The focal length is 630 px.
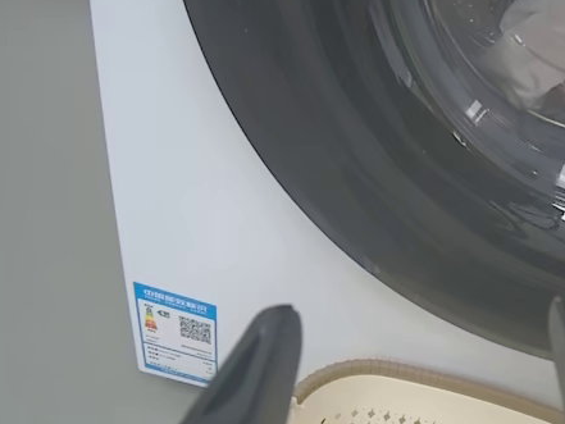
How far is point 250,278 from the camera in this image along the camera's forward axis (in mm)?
455

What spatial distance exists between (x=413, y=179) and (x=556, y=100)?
119 mm

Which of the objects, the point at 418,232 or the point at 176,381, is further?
the point at 176,381

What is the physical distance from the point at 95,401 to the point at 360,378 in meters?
0.241

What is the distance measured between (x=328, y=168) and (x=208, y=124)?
0.282 feet

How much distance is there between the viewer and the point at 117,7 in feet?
1.196

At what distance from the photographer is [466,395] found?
43.4 centimetres

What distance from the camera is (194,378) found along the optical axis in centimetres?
55.0

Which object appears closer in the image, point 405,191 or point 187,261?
point 405,191

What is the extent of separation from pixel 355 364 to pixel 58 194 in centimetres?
42.7

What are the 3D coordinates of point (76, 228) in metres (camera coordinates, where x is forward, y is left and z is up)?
(0.704, 0.204, -0.017)

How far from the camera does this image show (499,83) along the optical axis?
0.372 meters

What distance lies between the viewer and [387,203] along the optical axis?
0.338 meters

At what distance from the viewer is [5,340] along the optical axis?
2.012ft

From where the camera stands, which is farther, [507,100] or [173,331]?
[173,331]

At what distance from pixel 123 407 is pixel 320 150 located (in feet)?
1.103

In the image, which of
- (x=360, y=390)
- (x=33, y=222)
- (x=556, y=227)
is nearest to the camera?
(x=556, y=227)

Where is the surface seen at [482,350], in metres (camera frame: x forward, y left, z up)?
(0.426, -0.139, -0.099)

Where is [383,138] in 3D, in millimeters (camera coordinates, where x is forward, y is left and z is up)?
(323, -52, 38)

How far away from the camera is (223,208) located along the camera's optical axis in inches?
16.60

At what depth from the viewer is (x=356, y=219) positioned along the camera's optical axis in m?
0.349

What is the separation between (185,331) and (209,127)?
0.638ft

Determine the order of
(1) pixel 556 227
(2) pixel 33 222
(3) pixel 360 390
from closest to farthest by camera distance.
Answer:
(1) pixel 556 227
(3) pixel 360 390
(2) pixel 33 222
